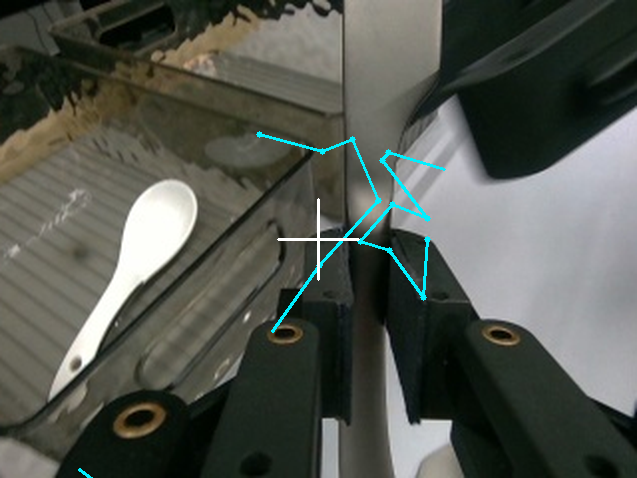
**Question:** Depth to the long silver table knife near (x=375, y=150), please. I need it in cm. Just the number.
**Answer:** 10.0

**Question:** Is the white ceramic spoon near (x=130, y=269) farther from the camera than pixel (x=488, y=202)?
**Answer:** Nope

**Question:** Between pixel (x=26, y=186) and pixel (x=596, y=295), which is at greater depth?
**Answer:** pixel (x=26, y=186)

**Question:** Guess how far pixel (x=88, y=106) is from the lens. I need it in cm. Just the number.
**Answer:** 30.3

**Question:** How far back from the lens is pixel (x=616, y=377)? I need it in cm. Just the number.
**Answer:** 19.5

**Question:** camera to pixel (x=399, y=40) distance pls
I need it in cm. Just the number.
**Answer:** 9.1

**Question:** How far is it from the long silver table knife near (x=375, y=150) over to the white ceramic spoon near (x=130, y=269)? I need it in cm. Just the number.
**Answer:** 18.3

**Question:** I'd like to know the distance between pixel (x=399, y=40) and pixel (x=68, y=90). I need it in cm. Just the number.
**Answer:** 29.6

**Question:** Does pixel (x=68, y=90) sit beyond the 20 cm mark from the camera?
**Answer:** Yep

